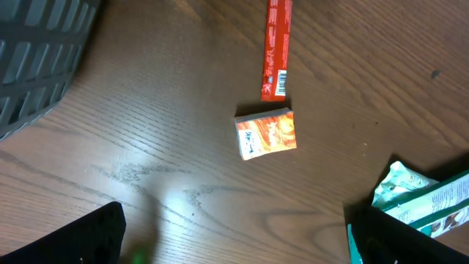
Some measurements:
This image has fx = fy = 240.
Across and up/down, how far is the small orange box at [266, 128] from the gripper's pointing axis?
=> 0.038 m right, then 0.054 m down
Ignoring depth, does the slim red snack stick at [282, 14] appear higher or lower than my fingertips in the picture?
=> higher
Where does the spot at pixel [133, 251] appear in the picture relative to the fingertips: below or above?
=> below
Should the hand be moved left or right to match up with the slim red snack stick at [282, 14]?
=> right
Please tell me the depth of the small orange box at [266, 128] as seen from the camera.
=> approx. 0.296 m
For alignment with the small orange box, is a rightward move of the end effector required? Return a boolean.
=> true
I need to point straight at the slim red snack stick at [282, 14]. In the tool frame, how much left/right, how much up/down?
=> 0.055 m right, then 0.074 m up
